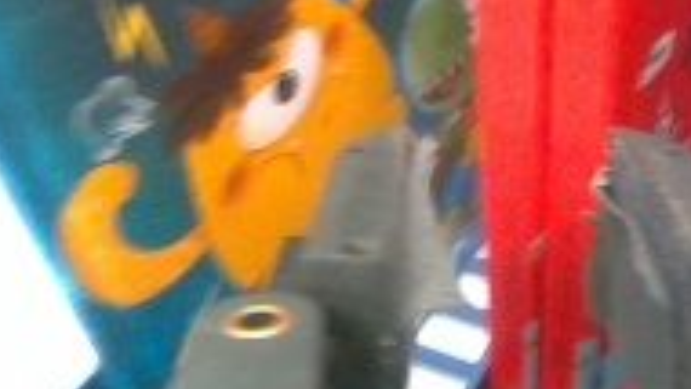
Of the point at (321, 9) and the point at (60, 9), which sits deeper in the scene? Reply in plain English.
Looking at the point at (321, 9) and the point at (60, 9), the one further back is the point at (321, 9).

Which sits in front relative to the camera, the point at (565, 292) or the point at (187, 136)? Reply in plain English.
In the comparison between the point at (565, 292) and the point at (187, 136), the closer to the camera is the point at (565, 292).

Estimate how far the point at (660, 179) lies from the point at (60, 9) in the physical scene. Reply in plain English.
Measured in 3D, the distance from the point at (60, 9) to the point at (660, 179) is 4.4 inches.

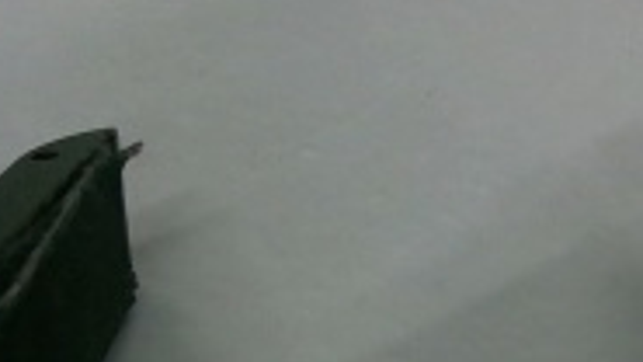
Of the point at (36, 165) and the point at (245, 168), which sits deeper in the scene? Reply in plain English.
Looking at the point at (36, 165) and the point at (245, 168), the one further back is the point at (245, 168).

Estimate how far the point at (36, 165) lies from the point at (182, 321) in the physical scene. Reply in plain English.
Measured in 3D, the distance from the point at (182, 321) to the point at (36, 165) is 1.3 inches.

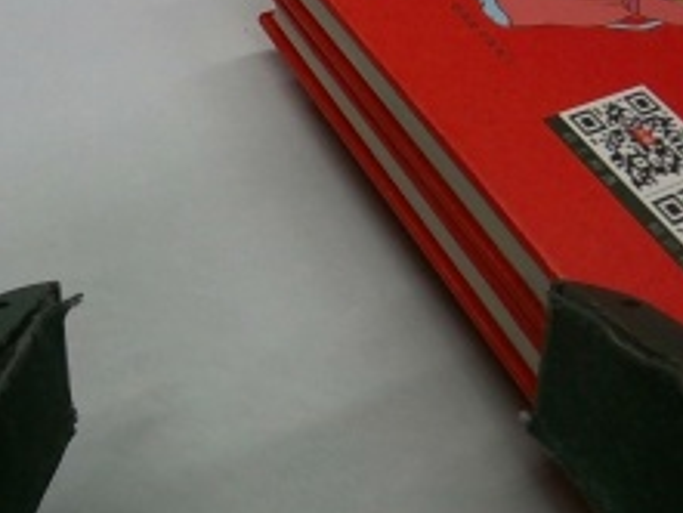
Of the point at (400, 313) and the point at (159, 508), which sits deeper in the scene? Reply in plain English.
Looking at the point at (400, 313) and the point at (159, 508), the one further back is the point at (400, 313).

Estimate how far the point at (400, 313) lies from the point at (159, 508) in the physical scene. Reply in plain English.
Measured in 3D, the distance from the point at (159, 508) to the point at (400, 313) is 2.4 inches.

